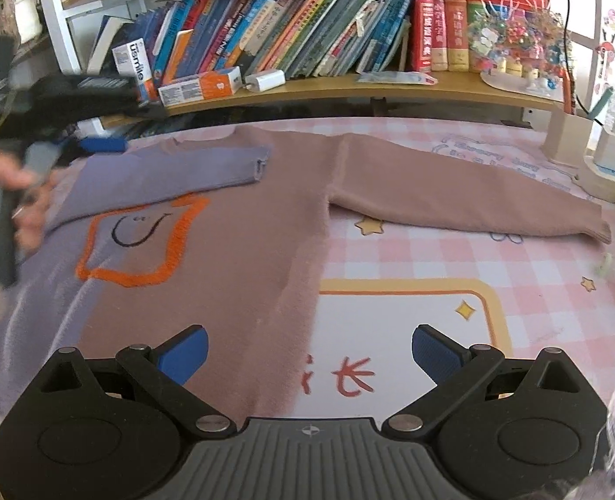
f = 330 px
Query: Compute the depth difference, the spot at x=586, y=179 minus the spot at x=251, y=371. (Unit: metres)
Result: Around 0.09 m.
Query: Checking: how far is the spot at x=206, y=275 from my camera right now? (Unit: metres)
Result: Around 0.25 m.
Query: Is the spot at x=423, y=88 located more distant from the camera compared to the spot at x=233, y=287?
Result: Yes.
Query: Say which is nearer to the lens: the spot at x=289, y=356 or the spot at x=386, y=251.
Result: The spot at x=289, y=356.
